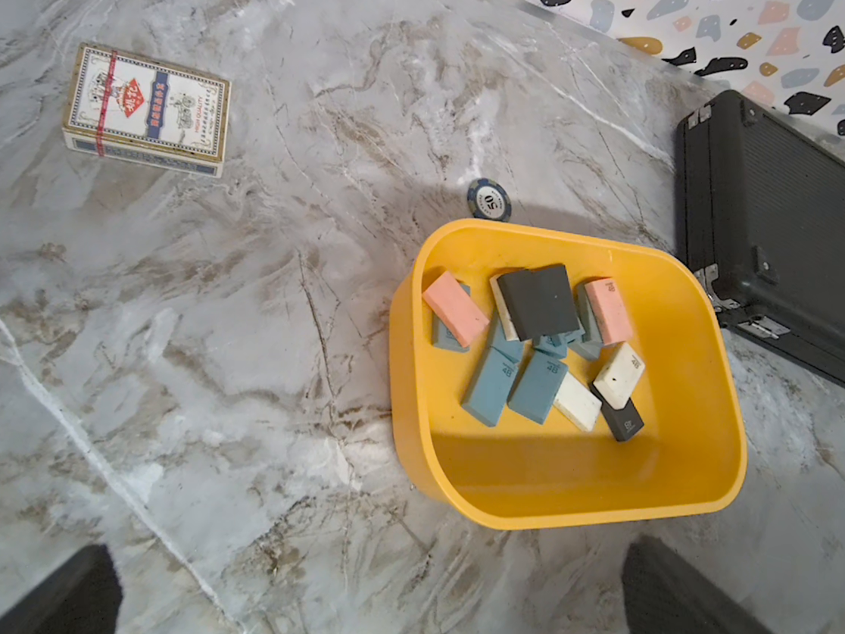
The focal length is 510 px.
If the end effector wanted to touch the printed card pack, how should it shift along each of its own axes in centimetres? Just the number. Use signs: + is left and up and forward. (13.4, 3.5, 25.4)
Operator check: the small round chip left or right of TCP? right
How much does the wrist need to advance for the fingertips to be even with the small round chip in centimetres? Just the number. 32.6
